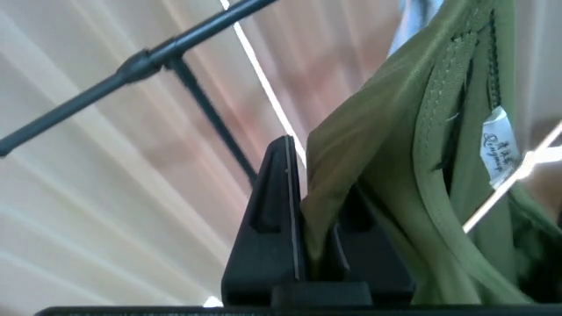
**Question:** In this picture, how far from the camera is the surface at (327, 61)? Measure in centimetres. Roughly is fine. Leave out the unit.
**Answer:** 65

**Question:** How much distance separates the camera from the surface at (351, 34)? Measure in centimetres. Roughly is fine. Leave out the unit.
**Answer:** 63

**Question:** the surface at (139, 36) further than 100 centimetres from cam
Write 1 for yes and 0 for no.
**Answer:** 0

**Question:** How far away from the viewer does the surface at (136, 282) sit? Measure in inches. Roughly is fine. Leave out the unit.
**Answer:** 39

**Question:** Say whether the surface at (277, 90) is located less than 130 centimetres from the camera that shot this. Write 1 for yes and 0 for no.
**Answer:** 1

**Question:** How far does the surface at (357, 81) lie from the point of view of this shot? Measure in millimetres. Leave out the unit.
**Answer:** 712

